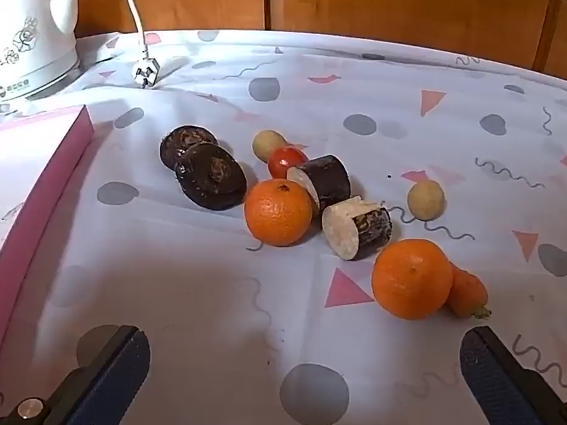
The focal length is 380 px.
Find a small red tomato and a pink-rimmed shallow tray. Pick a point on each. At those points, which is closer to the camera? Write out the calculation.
Small red tomato: at (286, 160), depth ≈ 25.7 cm
Pink-rimmed shallow tray: at (23, 242), depth ≈ 18.5 cm
Comparison: 18.5 < 25.7
Closer to the camera: pink-rimmed shallow tray
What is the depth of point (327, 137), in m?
0.321
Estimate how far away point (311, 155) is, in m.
0.296
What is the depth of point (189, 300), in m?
0.188
